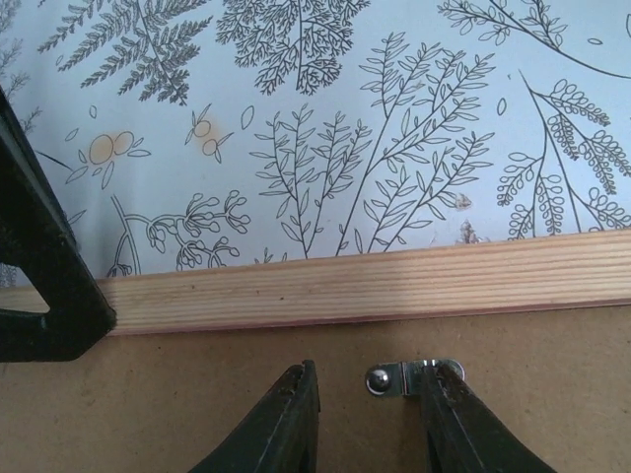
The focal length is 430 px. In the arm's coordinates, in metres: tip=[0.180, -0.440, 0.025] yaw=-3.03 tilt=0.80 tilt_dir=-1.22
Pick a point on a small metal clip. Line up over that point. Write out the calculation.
Small metal clip: pixel (393, 378)
Going straight down, the gripper lands at: (380, 388)
Offset right in the picture ~ 0.003 m
Offset up in the picture ~ 0.003 m
Picture right, in the arm's axes = (cos(yaw), sin(yaw)) = (cos(-3.03), sin(-3.03)) = (-0.994, -0.111)
Picture up, in the arm's axes = (-sin(yaw), cos(yaw)) = (0.111, -0.994)
Move = offset right * picture right + offset up * picture up = 0.003 * (-0.994, -0.111) + 0.003 * (0.111, -0.994) = (-0.003, -0.003) m
Target = tip + move = (0.180, -0.440) + (-0.003, -0.003) = (0.177, -0.443) m
Distance to move = sqrt((-0.003)**2 + (-0.003)**2) = 0.004 m
Already lined up (within 0.02 m)? 0.004 < 0.02, so yes
